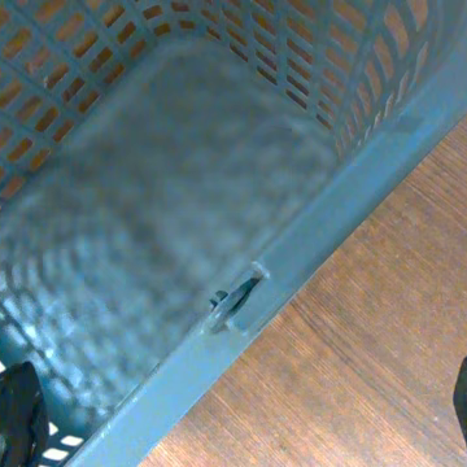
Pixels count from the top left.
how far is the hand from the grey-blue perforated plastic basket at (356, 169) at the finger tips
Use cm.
About 7.9 cm

